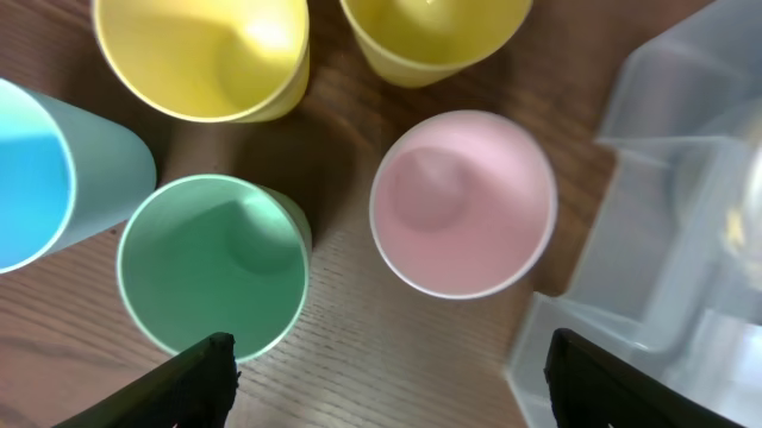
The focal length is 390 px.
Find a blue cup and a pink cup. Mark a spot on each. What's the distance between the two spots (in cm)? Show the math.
Blue cup: at (77, 168), depth ≈ 14.8 cm
Pink cup: at (464, 196), depth ≈ 24.2 cm
Gap in the image plane ≈ 16.9 cm
Depth gap = 24.2 − 14.8 = 9.4 cm
Total distance = √(gap in the image plane² + depth gap²) = √(16.9² + 9.4²) = 19.3 cm
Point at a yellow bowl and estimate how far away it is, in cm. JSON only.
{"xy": [207, 57], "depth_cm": 20.5}
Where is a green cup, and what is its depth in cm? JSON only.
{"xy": [216, 245], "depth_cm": 22.2}
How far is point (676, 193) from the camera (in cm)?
25.0
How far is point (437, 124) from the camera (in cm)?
15.5
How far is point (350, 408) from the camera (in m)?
0.25
